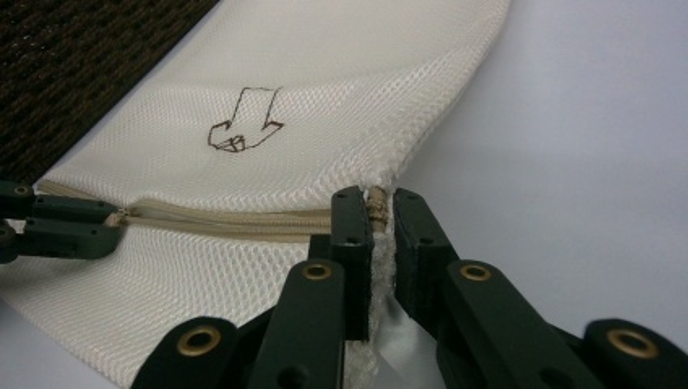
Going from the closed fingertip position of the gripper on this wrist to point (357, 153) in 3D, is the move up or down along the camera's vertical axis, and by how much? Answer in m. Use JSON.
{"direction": "up", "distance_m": 0.023}

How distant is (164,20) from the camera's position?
347 mm

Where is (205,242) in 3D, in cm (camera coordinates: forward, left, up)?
(17.2, 6.7, -2.3)

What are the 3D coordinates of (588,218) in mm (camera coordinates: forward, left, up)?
(143, -100, -10)

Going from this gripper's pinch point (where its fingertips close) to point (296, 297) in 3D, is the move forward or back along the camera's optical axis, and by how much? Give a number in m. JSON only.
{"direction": "back", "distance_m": 0.048}

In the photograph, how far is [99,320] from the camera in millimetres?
173

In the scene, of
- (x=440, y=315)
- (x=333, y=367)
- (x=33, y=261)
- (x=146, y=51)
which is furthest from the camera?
(x=146, y=51)

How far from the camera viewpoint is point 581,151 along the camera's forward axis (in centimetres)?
16.1

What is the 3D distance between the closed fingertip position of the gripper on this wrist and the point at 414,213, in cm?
2.2

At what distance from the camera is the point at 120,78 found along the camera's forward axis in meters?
0.318

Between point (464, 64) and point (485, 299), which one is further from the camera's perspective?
point (464, 64)

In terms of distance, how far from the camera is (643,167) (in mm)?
149

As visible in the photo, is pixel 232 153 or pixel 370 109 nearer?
pixel 370 109

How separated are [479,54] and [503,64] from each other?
0.024 meters

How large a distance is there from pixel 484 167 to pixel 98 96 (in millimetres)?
319

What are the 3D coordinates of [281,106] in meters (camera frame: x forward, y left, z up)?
(0.237, 0.042, 0.059)

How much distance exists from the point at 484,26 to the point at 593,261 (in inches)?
6.36

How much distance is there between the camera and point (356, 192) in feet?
0.364

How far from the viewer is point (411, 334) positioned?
105 mm

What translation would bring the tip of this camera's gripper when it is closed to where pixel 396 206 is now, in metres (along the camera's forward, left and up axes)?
(-0.012, -0.006, 0.003)

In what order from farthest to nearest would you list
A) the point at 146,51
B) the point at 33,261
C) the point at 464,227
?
the point at 146,51 → the point at 33,261 → the point at 464,227

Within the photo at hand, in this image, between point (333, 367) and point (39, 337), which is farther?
point (39, 337)

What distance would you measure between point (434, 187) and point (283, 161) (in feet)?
0.289

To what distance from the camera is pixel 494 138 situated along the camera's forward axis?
0.179m

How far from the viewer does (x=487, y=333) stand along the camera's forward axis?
53 millimetres

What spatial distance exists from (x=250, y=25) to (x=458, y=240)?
293 millimetres

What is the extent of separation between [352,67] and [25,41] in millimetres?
242
